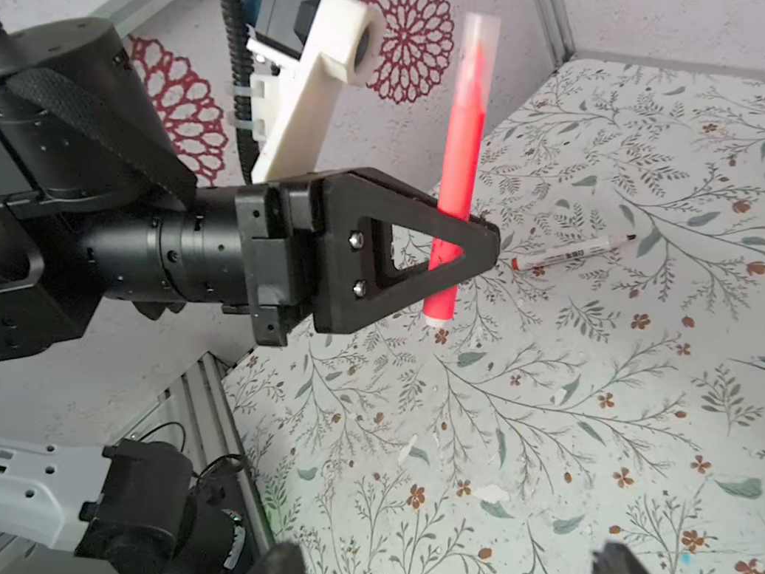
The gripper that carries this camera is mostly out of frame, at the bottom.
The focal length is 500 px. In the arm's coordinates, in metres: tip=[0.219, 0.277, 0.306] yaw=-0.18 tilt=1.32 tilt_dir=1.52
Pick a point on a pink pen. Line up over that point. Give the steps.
Pink pen: pixel (481, 28)
Spot straight below the gripper: below the picture
Offset right in the picture ≈ 0.029 m
Offset up in the picture ≈ 0.183 m
Picture right, in the arm's axes = (cos(yaw), sin(yaw)) = (cos(-0.18), sin(-0.18)) = (0.984, -0.179)
Picture up, in the arm's axes = (-sin(yaw), cos(yaw)) = (0.179, 0.984)
Move = offset right * picture right + offset up * picture up = 0.029 * (0.984, -0.179) + 0.183 * (0.179, 0.984) = (0.061, 0.175) m
New position = tip + move = (0.219, 0.277) + (0.061, 0.175) = (0.280, 0.452) m
Distance to move = sqrt(0.061^2 + 0.175^2) = 0.185 m
Lined up already (within 0.02 m)? 0.185 >= 0.02, so no
